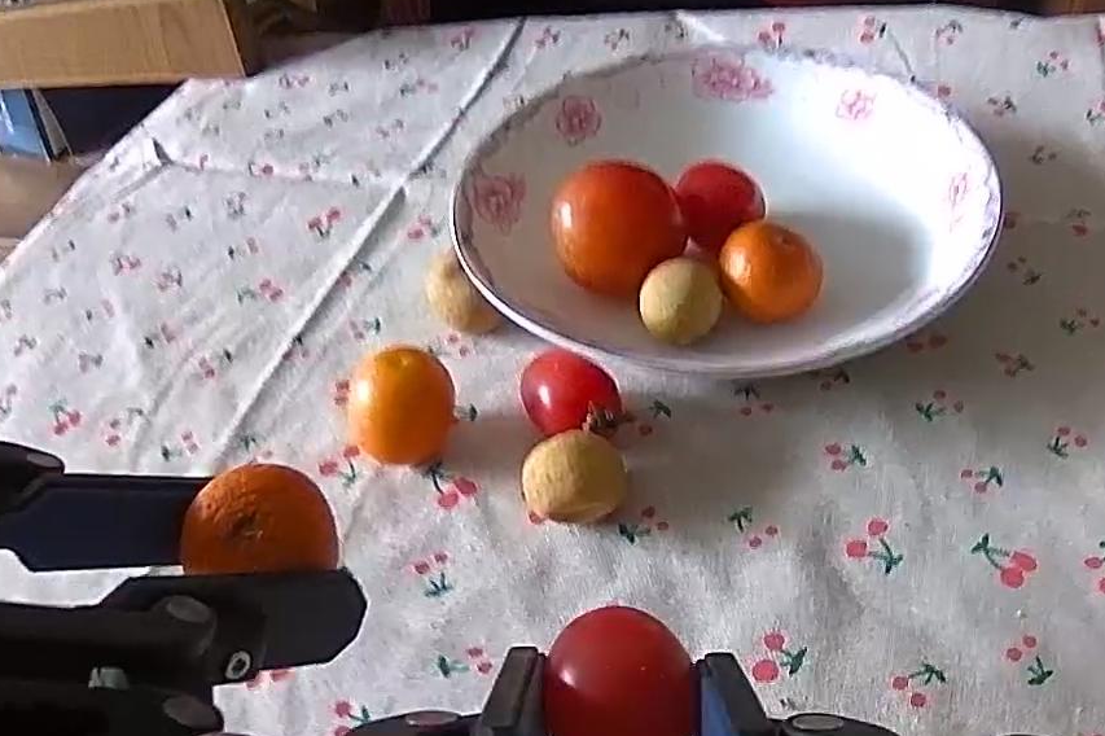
> Sliding the small orange near (768, 266) toward the tan fruit near (574, 477)? Push it left or right, as the camera sees it?
A) right
B) left
B
> Suppose the wrist-camera picture is spun 180 degrees. Of the tan fruit near (574, 477) or the small red tomato near (718, 196), which ends up closer to the image's top?
A) the tan fruit
B) the small red tomato
A
> In a photo editor, should I drag the small orange near (768, 266) left or right to bring it horizontally closer to the tan fruit near (574, 477)?
A) right
B) left
B
> Which is nearer to bumping into the bottom border of the picture: the tan fruit near (574, 477) or the small orange near (768, 266)?
A) the tan fruit
B) the small orange
A
